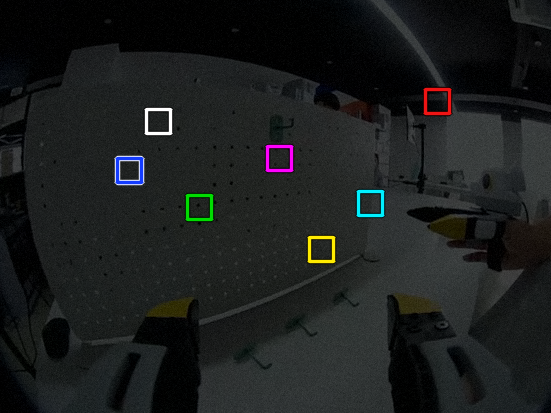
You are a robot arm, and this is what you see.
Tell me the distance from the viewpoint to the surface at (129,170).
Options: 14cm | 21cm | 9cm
21cm
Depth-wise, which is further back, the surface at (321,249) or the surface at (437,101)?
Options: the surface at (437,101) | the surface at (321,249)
the surface at (437,101)
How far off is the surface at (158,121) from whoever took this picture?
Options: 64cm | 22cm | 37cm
22cm
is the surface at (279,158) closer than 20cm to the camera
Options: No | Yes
No
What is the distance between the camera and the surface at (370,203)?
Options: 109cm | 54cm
54cm
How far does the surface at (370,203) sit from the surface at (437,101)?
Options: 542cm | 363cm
542cm
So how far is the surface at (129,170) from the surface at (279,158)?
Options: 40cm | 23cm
23cm
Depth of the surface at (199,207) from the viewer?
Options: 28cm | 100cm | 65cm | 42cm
28cm
